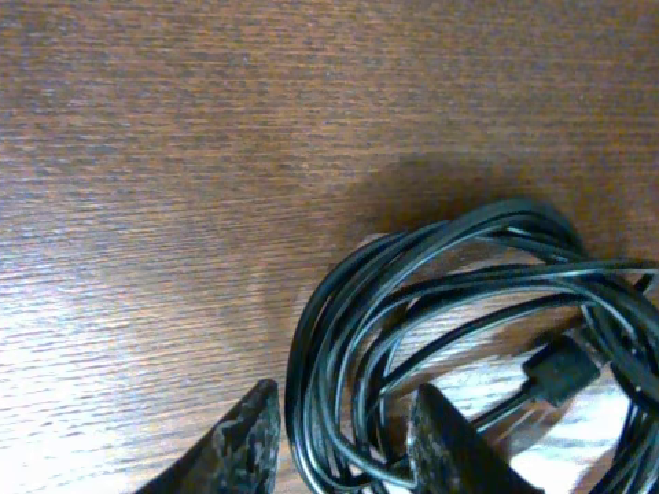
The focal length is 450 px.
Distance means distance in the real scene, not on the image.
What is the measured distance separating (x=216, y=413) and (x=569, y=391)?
0.335 ft

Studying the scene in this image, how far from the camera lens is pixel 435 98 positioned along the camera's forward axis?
0.11 m

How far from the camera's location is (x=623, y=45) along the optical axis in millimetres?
108

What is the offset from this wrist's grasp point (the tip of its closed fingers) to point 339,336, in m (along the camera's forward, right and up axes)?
(0.010, -0.002, 0.013)

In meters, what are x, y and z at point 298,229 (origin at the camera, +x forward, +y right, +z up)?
(0.113, -0.008, 0.004)

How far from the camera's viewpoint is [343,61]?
0.10 metres

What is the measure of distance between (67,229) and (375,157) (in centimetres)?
7.4

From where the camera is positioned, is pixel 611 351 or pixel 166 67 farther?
pixel 611 351

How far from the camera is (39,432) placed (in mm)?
121

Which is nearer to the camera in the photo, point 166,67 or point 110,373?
point 166,67

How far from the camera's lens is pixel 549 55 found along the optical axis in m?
0.11

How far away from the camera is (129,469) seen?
12.8cm

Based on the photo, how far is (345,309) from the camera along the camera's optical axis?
0.345 ft

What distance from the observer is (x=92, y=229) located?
107mm

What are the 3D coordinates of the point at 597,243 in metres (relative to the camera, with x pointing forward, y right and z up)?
(0.124, 0.078, 0.001)

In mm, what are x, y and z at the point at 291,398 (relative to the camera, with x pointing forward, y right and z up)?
(108, -9, -37)

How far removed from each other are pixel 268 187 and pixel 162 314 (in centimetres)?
4.2

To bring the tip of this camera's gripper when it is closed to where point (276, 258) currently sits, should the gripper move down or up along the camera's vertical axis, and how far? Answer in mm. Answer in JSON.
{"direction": "up", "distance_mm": 31}

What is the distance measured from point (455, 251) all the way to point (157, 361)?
83mm

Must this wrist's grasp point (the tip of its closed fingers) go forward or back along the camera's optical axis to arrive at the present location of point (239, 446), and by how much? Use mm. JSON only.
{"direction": "back", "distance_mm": 29}

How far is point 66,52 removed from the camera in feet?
0.31

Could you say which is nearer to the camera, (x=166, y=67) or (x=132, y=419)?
(x=166, y=67)

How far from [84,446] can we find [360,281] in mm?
89

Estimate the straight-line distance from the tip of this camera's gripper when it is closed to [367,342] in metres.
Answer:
0.03

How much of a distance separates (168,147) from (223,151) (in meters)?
0.01
